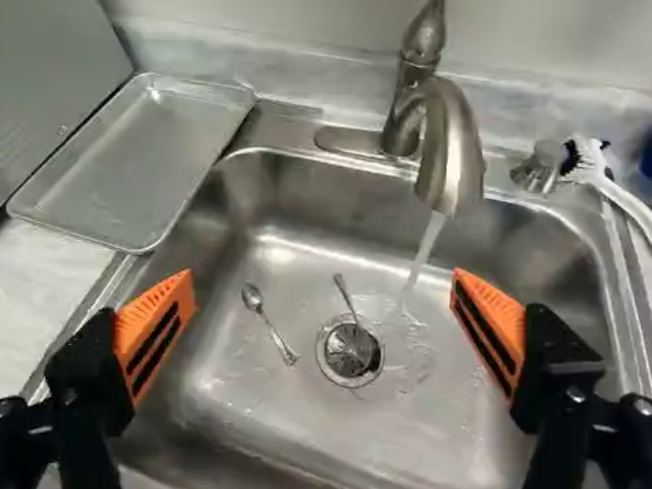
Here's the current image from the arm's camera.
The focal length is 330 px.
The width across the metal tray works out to 32.4 cm.
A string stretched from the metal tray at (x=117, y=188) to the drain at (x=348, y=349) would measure 44.2 cm.
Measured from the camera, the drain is 54.7 cm away.
